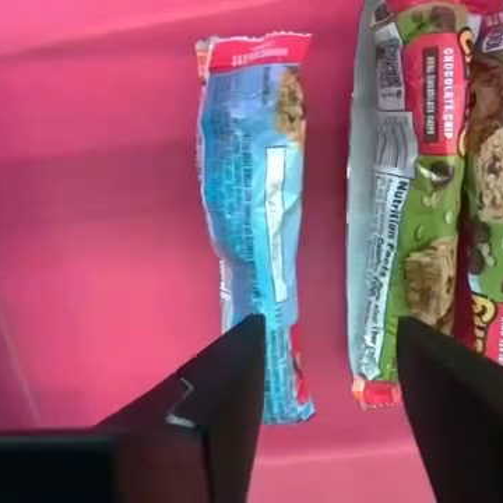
What about the blue-and-red bar, within 0.09 m of the jaw tips? (yes/no)
=> Yes
